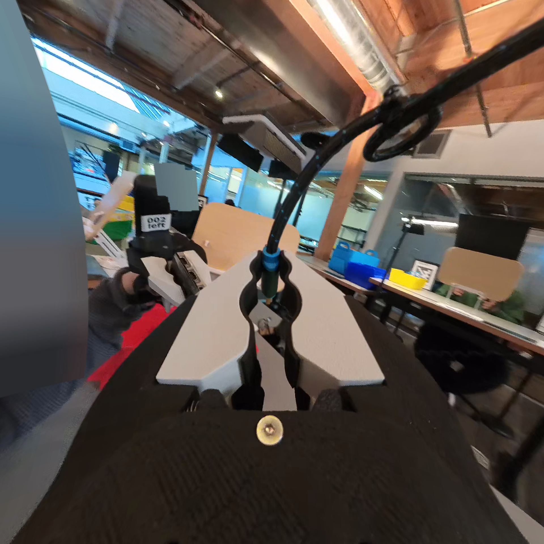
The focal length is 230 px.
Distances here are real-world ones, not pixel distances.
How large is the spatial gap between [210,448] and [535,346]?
67.64 inches

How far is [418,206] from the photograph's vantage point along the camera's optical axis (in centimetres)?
374.5

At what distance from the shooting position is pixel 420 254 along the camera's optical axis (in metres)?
3.539

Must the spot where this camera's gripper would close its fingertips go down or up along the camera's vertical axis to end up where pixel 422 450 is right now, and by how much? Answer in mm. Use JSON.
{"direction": "down", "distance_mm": 51}

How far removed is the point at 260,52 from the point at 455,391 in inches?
127.12

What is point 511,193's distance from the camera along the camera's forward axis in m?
2.945

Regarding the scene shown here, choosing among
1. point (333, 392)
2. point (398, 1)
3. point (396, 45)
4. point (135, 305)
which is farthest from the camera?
point (396, 45)

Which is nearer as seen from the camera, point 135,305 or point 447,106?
point 135,305

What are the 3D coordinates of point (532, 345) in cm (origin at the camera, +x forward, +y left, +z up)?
(112.5, -128.4, -36.2)

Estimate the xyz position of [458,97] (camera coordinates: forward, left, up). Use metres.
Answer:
(3.154, -2.578, 2.410)

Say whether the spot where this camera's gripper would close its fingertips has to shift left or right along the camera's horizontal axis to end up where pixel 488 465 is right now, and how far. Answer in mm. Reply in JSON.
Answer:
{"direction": "right", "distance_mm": 1401}

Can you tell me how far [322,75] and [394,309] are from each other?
133.68 inches

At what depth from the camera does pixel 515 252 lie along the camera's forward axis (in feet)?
3.865

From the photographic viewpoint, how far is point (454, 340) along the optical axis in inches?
57.61

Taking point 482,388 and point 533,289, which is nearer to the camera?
point 482,388

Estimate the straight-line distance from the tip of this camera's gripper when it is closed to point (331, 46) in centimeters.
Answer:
313.6

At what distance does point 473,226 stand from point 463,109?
10.218 ft

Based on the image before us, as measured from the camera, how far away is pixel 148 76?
4.872 meters

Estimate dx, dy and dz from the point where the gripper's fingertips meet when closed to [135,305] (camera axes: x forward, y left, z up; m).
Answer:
(0.170, 0.193, -0.061)

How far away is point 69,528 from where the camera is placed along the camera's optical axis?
3.8 centimetres

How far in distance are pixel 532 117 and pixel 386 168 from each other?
1.658m

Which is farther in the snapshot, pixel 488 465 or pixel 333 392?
pixel 488 465

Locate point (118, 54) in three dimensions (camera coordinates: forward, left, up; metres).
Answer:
(4.442, 2.992, 4.227)

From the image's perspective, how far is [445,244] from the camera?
330.5 centimetres

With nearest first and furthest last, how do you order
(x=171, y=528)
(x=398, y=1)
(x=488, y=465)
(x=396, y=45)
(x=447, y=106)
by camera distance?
1. (x=171, y=528)
2. (x=488, y=465)
3. (x=398, y=1)
4. (x=396, y=45)
5. (x=447, y=106)

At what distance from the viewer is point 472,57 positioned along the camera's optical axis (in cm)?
199.0

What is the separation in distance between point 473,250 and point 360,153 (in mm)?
2071
